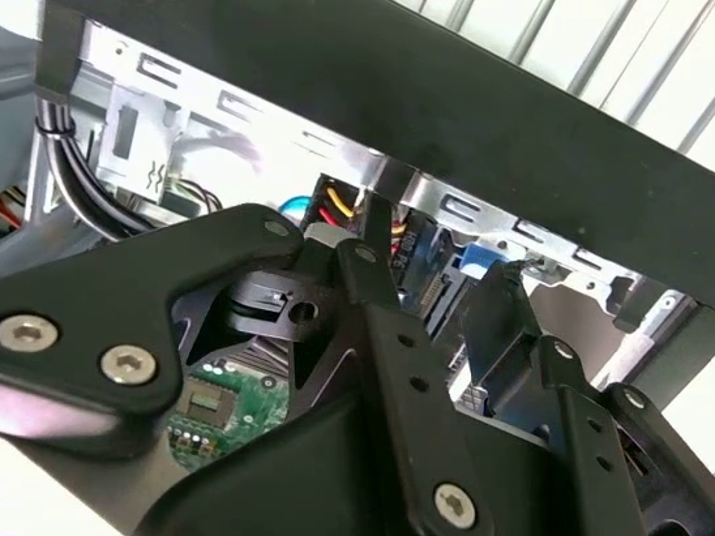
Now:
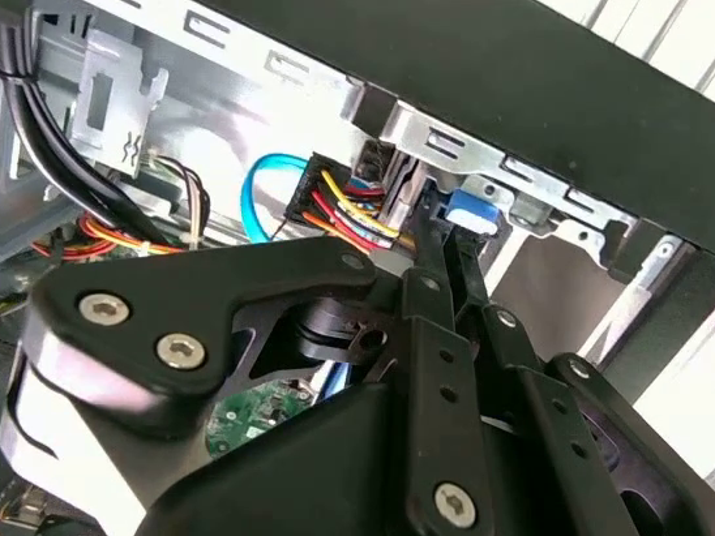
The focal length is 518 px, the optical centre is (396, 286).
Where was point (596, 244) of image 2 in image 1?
[603, 293]
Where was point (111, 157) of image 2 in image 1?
[135, 184]
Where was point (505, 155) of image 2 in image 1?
[518, 219]
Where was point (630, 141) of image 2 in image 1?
[637, 209]
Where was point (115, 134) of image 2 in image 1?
[139, 163]
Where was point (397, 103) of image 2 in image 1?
[416, 174]
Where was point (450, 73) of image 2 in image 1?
[468, 149]
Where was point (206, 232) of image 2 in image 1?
hidden
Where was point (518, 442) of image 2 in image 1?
on the gripper
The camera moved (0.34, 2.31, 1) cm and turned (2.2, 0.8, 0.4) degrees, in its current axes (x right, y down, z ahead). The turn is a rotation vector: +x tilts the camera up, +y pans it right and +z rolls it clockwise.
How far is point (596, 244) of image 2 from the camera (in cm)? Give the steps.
Match in image 1: (603, 293)
Lens distortion: small
Without the rotation = (603, 293) rotated by (-2.2, -0.8, -0.4) degrees = (595, 311)
Disparity in y = 311 - 244 = 67 px
Pixels from centre = 311 - 286 = 25 px
Depth = (focal length * move down - pixels from centre * move ahead) / disparity = (518 * 2.31 - 25 * 1) / 67 = (1196.58 - 25) / 67 = 1171.58 / 67 = 17.5 cm
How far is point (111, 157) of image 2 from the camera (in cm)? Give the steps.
Match in image 1: (135, 184)
Lens distortion: small
Without the rotation = (135, 184) rotated by (-2.2, -0.8, -0.4) degrees = (127, 206)
Disparity in y = 206 - 157 = 49 px
Pixels from centre = 206 - 286 = -80 px
Depth = (focal length * move down - pixels from centre * move ahead) / disparity = (518 * 2.31 - (-80) * 1) / 49 = (1196.58 - (-80)) / 49 = 1276.58 / 49 = 26.1 cm
